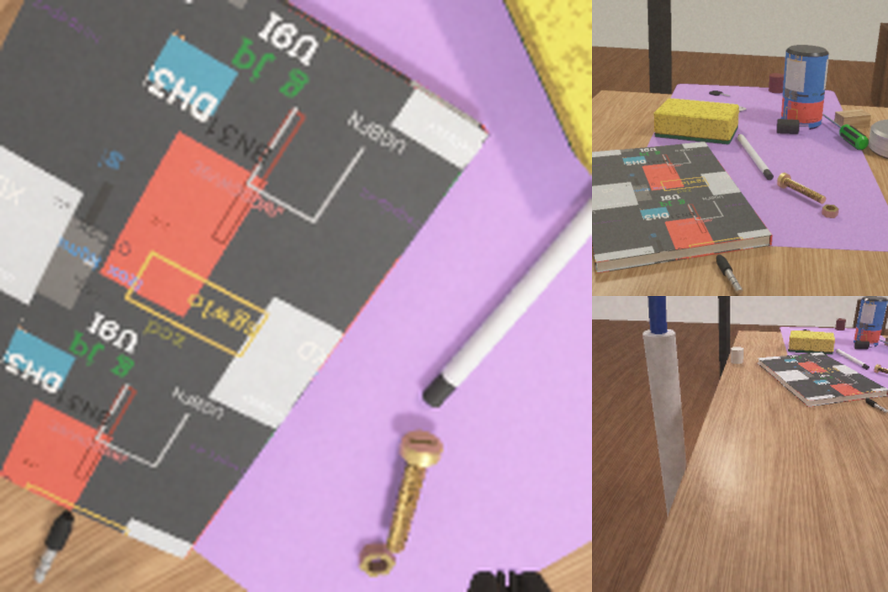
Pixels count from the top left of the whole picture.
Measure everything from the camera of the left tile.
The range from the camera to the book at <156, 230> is 333 millimetres.
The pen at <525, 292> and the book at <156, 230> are 149 millimetres apart.
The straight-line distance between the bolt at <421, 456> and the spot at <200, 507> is 105 millimetres.
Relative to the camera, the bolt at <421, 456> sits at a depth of 378 millimetres.
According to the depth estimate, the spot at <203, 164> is 320 millimetres from the camera.
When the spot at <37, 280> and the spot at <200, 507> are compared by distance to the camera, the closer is the spot at <37, 280>.
